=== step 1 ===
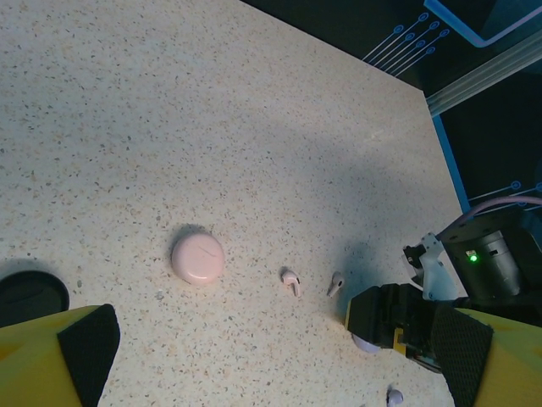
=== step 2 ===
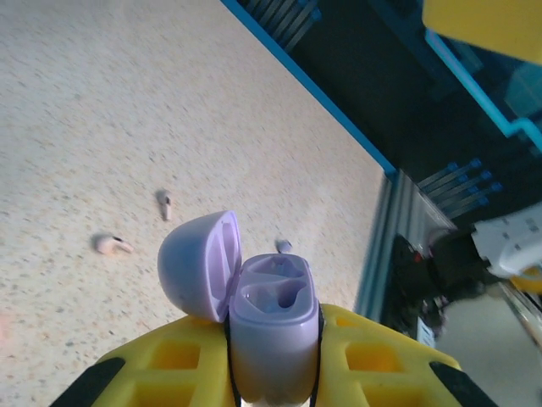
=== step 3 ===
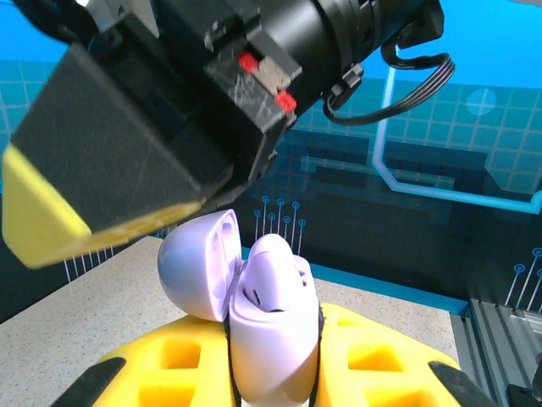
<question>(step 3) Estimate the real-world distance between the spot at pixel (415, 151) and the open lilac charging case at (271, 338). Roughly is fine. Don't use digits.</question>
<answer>Sixty-two centimetres.</answer>
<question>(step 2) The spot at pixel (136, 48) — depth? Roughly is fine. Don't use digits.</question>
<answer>Forty-three centimetres.</answer>
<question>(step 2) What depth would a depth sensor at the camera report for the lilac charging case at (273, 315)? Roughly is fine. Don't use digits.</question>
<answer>Seven centimetres.</answer>
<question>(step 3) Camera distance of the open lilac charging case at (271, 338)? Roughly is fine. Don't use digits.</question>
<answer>Seven centimetres.</answer>
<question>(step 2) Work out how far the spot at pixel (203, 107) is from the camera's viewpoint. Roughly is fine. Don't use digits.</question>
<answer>Forty-five centimetres.</answer>
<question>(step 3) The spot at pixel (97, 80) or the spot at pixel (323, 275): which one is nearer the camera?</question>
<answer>The spot at pixel (97, 80).</answer>
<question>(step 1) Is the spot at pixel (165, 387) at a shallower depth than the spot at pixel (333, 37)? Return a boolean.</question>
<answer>True</answer>
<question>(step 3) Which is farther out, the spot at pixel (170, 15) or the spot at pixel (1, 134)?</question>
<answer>The spot at pixel (1, 134).</answer>
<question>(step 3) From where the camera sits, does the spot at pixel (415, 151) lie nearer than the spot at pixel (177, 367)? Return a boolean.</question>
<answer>False</answer>
